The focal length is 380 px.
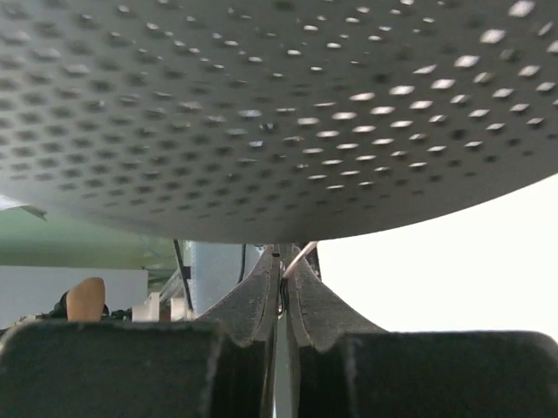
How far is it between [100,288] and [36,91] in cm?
104.4

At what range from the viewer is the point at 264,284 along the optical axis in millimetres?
101

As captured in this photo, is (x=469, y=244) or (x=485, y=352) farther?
(x=469, y=244)

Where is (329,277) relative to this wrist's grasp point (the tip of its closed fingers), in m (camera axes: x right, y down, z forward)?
(0.047, 0.050, 0.216)

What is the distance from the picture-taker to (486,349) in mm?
32

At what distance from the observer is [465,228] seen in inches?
9.21

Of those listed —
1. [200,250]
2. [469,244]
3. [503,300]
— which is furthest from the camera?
[200,250]

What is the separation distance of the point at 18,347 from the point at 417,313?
0.267m

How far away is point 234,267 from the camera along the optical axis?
0.595 m

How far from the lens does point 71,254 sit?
208.4cm

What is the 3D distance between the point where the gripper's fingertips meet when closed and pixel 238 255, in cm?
44.2

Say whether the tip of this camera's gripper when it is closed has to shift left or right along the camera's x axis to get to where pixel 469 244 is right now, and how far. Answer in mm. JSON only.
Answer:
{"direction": "right", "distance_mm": 117}

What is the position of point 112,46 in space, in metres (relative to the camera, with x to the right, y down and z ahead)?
(-0.025, -0.024, 0.056)

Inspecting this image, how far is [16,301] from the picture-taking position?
1.788 meters

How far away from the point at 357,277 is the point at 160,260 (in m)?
2.222

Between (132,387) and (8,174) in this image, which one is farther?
(8,174)

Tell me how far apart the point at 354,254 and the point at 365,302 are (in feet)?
0.140

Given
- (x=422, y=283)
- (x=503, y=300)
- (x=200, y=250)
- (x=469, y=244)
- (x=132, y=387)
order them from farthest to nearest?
(x=200, y=250) > (x=422, y=283) > (x=469, y=244) > (x=503, y=300) > (x=132, y=387)

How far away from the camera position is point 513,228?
8.11 inches

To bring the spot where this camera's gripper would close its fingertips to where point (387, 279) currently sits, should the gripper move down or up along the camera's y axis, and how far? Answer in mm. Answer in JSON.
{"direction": "down", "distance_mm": 38}

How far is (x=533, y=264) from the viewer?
0.195 metres

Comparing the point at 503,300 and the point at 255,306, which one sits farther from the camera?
the point at 503,300

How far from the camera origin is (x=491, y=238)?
0.218 m

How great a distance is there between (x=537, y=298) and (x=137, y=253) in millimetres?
2318

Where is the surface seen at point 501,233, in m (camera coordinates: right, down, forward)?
(0.128, 0.014, 0.212)

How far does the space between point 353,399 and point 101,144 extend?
0.060 m

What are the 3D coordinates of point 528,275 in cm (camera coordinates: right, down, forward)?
(13.4, 3.6, 19.7)
